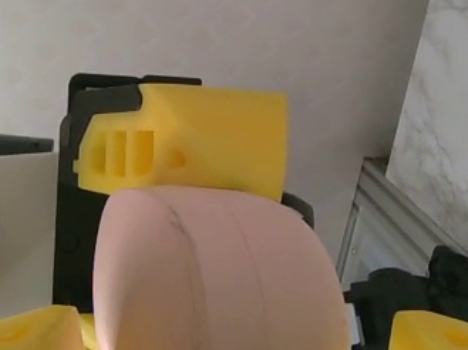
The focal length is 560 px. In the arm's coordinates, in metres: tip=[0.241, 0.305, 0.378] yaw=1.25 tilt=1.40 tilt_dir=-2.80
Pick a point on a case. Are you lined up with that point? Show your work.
Case: at (212, 327)
Where the gripper would land, going straight down: (241, 325)
Gap right in the image ≈ 0.023 m (measured in the arm's xy plane; from this camera angle, the point appears left of the landing spot)
Gap up in the image ≈ -0.002 m
Image right, in the arm's axes = (cos(yaw), sin(yaw)) = (cos(1.25), sin(1.25)) = (0.315, 0.949)
Image up, in the arm's axes = (-sin(yaw), cos(yaw)) = (-0.949, 0.315)
Move = gap right × image right + gap up × image up = 0.023 × (0.315, 0.949) + (-0.002) × (-0.949, 0.315) = (0.009, 0.021) m
New position = tip + move = (0.241, 0.305) + (0.009, 0.021) = (0.250, 0.326) m
Distance to move = √(0.009² + 0.021²) = 0.023 m
Lined up (within 0.02 m)? 0.023 ≥ 0.02, so no
